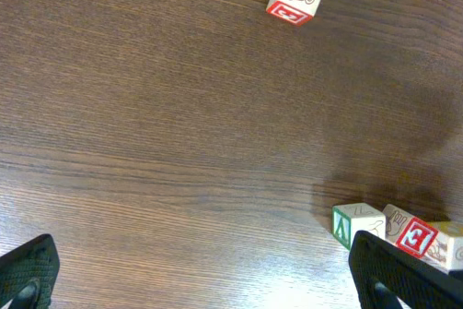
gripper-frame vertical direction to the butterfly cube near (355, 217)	down
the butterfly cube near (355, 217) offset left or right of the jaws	right: 12 centimeters
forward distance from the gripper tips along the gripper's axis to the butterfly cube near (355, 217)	12 centimeters
